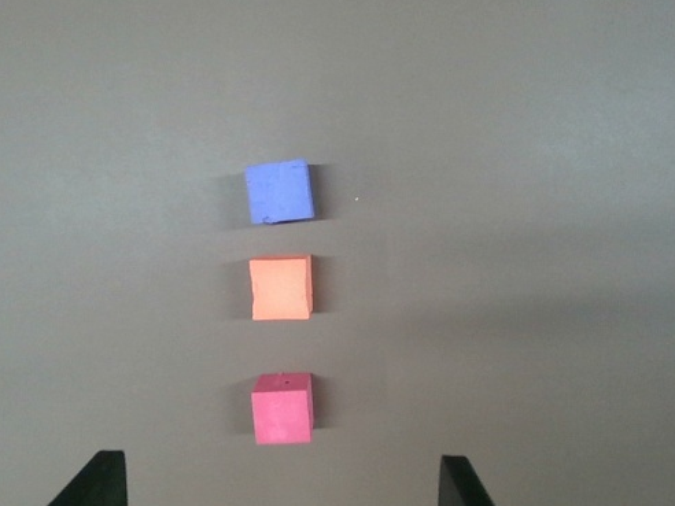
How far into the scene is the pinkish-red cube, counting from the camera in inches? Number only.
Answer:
22.0
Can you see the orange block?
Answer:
yep
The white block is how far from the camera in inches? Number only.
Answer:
white block not found
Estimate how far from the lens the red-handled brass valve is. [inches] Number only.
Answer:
not visible
